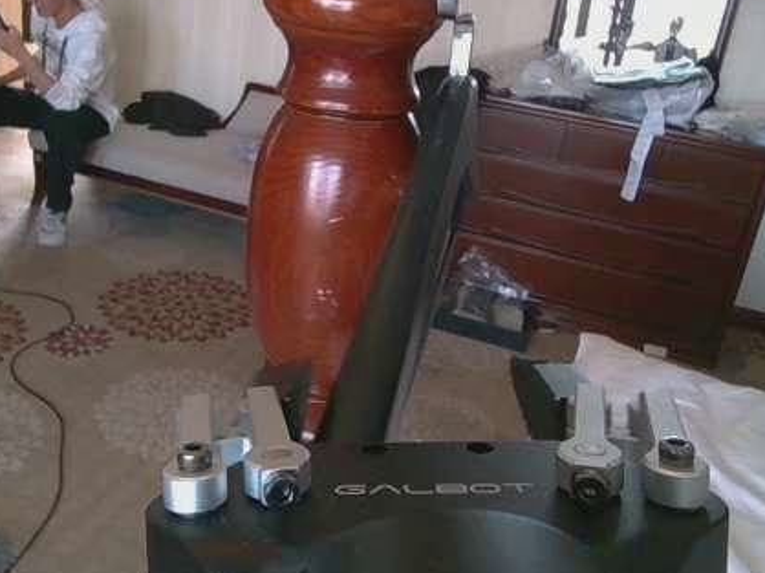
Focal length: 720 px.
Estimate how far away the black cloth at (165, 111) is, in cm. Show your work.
Real size ≈ 47.2 cm
Edge pixels: (133, 103), (222, 125)
Apparent size = √((222 − 133)² + (125 − 103)²) = 92 px
Depth = focal length × real size / apparent size = 720 × 47.2 / 92 = 369.4 cm
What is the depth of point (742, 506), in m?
1.09
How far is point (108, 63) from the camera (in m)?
3.09
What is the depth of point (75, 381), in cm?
217.2
